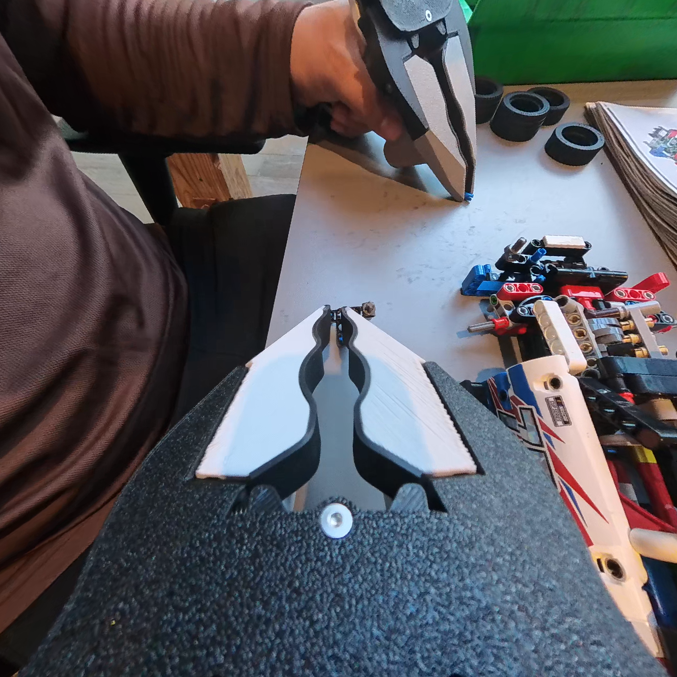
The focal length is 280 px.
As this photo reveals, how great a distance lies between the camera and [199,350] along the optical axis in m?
0.268

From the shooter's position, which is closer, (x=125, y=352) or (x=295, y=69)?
(x=125, y=352)

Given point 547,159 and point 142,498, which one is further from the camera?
point 547,159

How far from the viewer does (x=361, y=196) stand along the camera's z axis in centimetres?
24.1

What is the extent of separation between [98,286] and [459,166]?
0.270 meters

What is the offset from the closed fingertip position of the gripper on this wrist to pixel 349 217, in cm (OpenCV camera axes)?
(0.9, -8.5, 7.8)

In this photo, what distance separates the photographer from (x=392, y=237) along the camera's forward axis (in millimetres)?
221

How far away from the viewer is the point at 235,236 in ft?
1.067

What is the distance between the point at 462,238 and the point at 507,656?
0.231m

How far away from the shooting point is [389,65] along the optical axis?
0.173 m

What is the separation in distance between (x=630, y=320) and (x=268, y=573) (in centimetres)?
20.5

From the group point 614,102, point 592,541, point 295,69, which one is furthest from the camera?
point 614,102

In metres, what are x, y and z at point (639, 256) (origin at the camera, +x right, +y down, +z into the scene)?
(0.226, -0.062, 0.214)

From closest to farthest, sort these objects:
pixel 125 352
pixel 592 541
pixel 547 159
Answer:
pixel 592 541 → pixel 125 352 → pixel 547 159

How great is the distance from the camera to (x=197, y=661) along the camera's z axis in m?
0.037

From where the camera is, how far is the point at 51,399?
0.165m

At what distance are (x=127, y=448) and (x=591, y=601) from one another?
10.33 inches

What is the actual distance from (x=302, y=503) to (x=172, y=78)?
34.2 cm

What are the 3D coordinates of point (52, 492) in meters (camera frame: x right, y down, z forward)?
(-0.172, 0.093, 0.171)

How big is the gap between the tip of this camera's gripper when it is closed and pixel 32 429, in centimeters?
18.3

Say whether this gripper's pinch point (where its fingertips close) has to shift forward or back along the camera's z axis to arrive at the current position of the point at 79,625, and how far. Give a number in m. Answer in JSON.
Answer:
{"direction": "back", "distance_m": 0.110}

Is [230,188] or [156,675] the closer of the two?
[156,675]

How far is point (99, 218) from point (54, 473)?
0.176 metres

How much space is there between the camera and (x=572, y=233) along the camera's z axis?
22.3 centimetres

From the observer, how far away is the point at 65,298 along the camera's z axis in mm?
172

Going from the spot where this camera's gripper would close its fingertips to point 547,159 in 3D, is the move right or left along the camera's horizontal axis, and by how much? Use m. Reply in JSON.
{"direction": "right", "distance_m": 0.194}

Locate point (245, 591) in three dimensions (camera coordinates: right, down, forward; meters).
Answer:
(-0.014, 0.038, 0.043)
